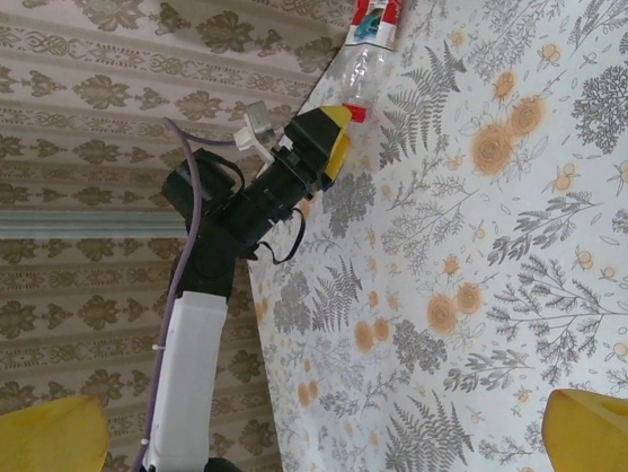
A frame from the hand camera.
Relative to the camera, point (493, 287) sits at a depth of 0.40 metres.
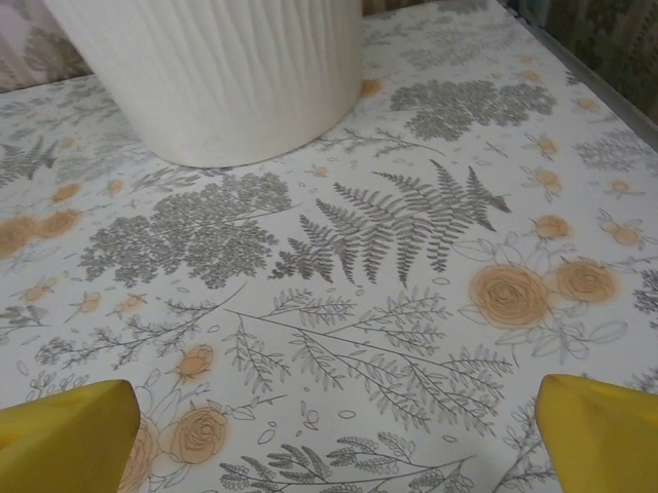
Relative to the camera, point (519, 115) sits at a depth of 0.31 metres.
